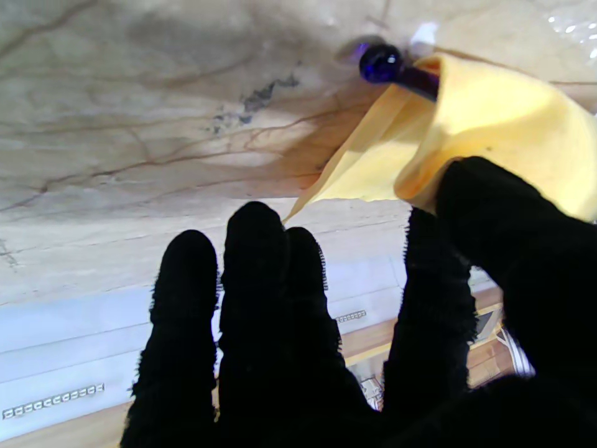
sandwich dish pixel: not visible
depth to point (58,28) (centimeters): 6
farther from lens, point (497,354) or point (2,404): point (497,354)
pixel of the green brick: no green brick in view
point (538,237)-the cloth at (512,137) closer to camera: point (538,237)
